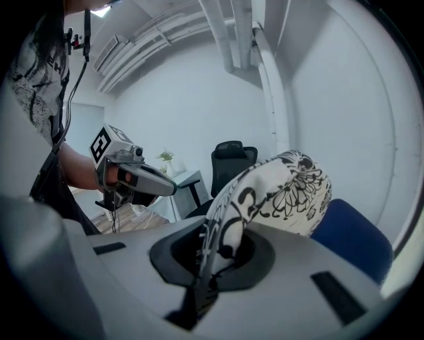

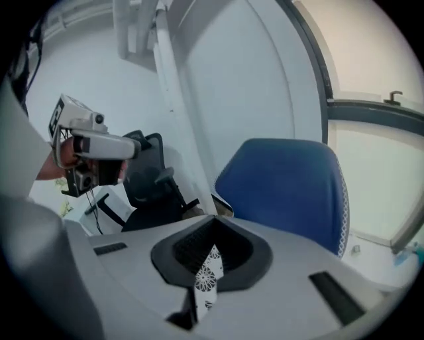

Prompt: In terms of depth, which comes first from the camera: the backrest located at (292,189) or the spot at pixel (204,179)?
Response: backrest located at (292,189)

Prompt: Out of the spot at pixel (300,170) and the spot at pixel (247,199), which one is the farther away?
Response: spot at pixel (247,199)

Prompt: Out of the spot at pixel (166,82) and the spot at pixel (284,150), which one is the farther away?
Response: spot at pixel (166,82)

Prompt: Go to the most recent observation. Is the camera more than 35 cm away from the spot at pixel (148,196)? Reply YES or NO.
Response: YES

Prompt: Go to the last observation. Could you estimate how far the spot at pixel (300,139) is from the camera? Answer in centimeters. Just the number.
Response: 29.6

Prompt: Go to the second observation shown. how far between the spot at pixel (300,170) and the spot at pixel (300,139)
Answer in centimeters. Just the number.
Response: 20.3

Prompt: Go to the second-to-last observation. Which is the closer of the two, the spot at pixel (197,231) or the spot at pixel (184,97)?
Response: spot at pixel (197,231)

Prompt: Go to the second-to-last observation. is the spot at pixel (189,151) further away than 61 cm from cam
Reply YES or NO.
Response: YES

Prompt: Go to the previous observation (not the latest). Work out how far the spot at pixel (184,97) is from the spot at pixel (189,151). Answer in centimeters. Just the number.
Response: 76.9

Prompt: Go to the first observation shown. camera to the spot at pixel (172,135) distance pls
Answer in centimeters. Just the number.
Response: 133.6

